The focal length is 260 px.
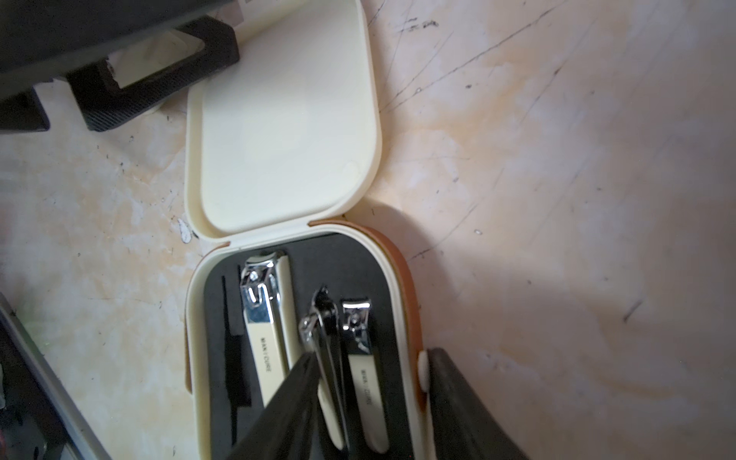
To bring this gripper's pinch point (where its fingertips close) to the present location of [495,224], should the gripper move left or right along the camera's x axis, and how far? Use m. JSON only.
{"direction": "right", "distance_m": 0.047}

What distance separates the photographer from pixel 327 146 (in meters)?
0.117

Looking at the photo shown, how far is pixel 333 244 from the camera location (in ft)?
0.351

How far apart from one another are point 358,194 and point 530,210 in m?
0.064

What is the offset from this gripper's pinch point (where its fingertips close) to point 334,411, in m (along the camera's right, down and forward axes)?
(-0.014, 0.020, 0.012)

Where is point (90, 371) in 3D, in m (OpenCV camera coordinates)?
(-0.198, 0.096, 0.185)

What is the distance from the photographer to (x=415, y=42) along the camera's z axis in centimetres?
11.0

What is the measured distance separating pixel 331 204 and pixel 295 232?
1.9 centimetres

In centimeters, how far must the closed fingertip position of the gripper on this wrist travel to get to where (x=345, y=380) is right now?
1.8

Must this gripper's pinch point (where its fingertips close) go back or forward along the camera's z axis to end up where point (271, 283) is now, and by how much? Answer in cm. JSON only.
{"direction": "forward", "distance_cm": 1.8}

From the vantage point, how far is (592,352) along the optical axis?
3.31 inches

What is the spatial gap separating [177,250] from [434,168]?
0.513 ft

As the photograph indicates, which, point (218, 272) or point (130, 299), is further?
point (130, 299)

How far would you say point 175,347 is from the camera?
0.154 metres

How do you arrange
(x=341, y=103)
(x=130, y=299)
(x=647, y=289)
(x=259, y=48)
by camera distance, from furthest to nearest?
(x=130, y=299), (x=259, y=48), (x=341, y=103), (x=647, y=289)

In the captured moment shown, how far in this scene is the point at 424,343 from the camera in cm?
10.3

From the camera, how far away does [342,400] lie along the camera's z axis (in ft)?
0.352

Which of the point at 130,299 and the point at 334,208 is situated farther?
the point at 130,299

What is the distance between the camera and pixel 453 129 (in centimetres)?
10.3

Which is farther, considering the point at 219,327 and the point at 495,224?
the point at 219,327

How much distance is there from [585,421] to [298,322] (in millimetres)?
108

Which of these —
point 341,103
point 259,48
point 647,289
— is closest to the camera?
point 647,289

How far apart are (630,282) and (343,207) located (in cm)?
10.0

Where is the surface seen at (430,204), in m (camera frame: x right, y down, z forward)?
(0.025, -0.009, 0.104)

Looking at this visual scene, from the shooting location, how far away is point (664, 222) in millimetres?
79

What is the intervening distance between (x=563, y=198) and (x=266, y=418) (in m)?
0.112

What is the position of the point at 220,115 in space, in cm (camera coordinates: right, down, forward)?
(-8.3, -5.9, 14.5)
